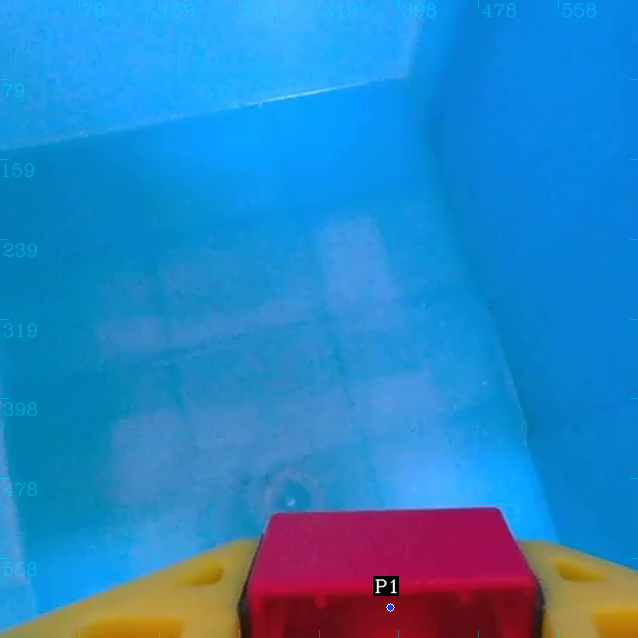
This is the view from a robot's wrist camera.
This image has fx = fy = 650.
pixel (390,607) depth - 7.1 centimeters
